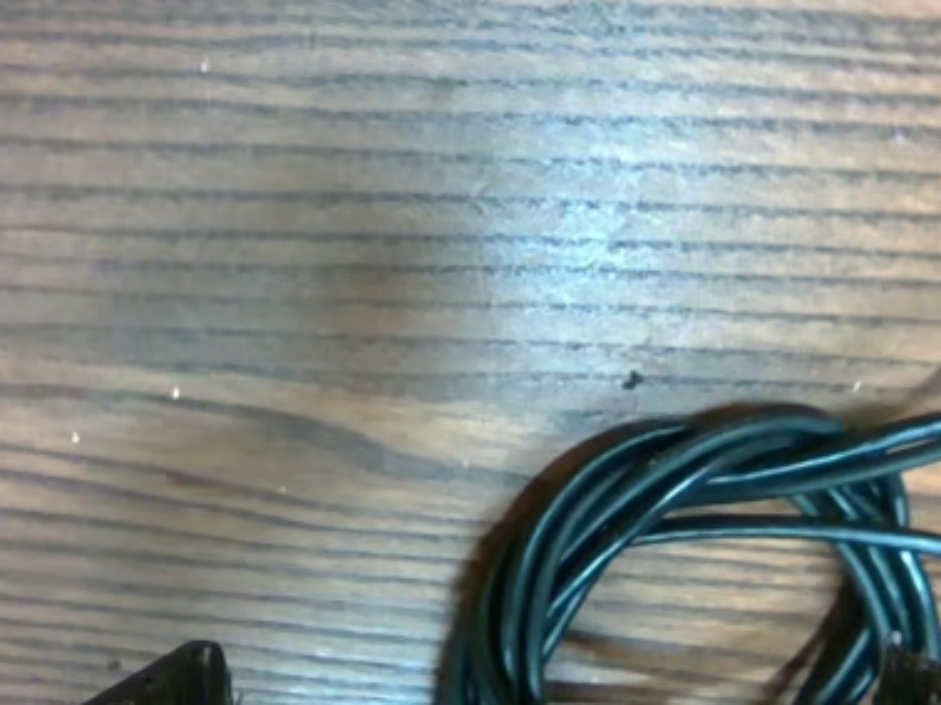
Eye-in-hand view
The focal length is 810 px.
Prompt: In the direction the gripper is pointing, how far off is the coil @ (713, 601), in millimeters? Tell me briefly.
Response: 65 mm more.

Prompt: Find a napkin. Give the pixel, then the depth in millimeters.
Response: I don't see any napkin in this image.

